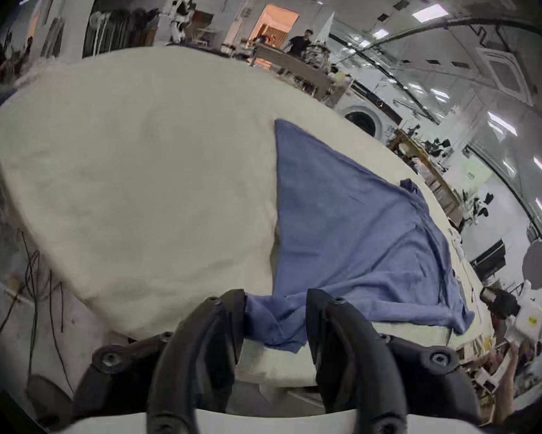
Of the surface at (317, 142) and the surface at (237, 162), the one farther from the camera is the surface at (317, 142).
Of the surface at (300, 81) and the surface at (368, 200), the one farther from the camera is the surface at (300, 81).
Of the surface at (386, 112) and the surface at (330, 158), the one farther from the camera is the surface at (386, 112).
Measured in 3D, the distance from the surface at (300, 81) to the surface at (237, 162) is 2.03 metres.
